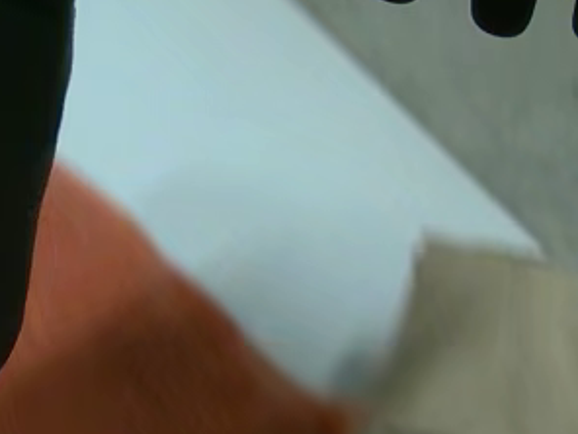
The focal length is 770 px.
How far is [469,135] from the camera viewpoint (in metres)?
0.628

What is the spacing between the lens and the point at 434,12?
0.604m

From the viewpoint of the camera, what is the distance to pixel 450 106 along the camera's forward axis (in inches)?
24.59

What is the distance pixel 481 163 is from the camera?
2.073 ft

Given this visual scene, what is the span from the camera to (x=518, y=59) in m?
0.591

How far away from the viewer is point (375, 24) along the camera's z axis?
2.054ft
